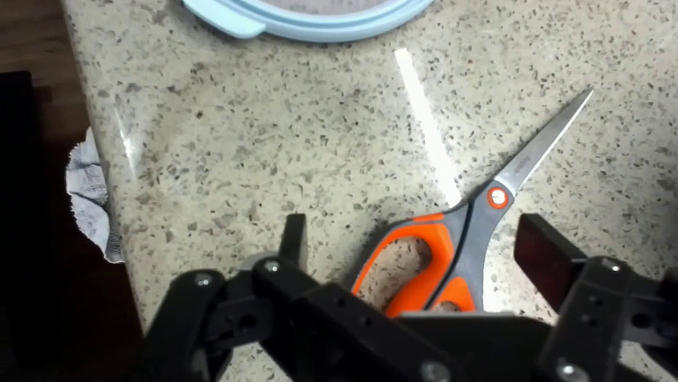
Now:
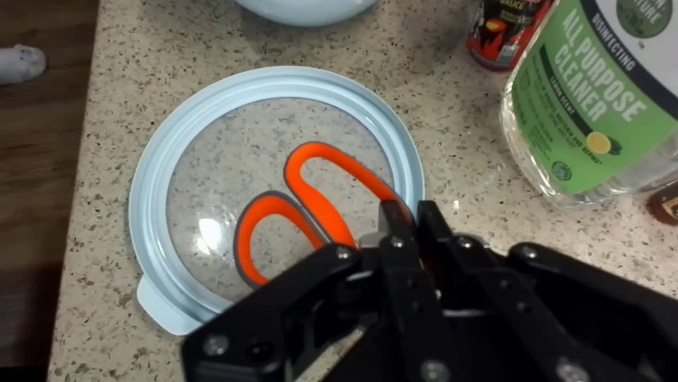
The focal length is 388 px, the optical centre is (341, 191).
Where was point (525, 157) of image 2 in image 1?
out of view
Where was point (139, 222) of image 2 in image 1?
out of view
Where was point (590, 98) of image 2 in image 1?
out of view
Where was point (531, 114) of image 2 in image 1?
out of view
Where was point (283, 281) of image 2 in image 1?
on the gripper
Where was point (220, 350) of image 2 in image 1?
on the gripper
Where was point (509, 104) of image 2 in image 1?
out of view
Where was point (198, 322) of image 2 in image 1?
[262, 23]
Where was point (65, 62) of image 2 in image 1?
out of view
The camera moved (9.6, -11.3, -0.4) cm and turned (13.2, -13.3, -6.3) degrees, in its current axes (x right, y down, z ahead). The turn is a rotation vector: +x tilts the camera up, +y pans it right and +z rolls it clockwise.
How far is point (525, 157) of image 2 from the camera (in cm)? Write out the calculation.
In image 1: out of view, so can't triangulate
Depth by eye: about 25.3 cm
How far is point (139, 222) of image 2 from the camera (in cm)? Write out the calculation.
In image 1: out of view, so can't triangulate
Depth by eye: about 24.7 cm
